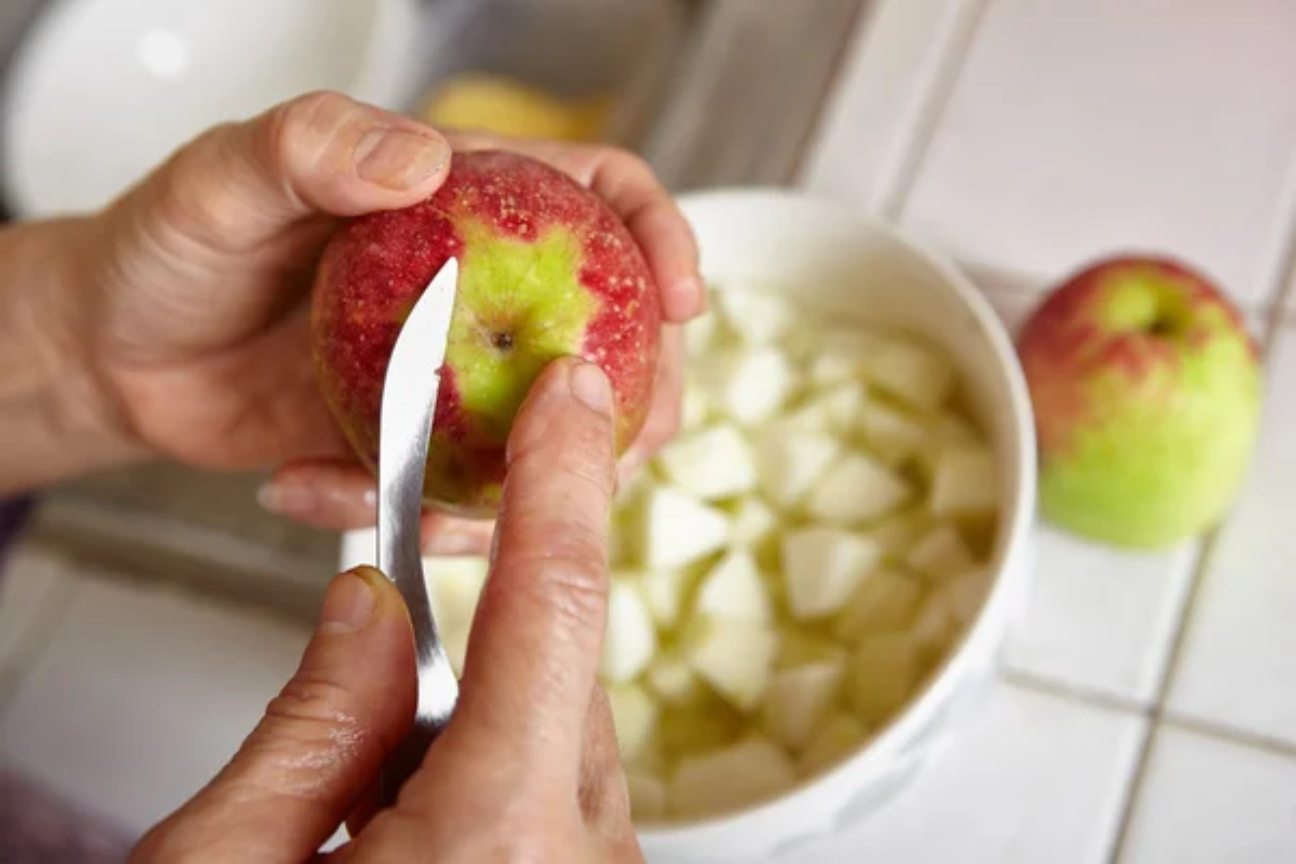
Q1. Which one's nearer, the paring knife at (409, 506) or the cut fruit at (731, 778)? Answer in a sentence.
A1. The paring knife is in front.

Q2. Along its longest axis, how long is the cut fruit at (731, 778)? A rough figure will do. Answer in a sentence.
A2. My estimate is 0.03 m.

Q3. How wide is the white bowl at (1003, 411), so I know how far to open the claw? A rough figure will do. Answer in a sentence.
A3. I'd put it at 0.19 m.

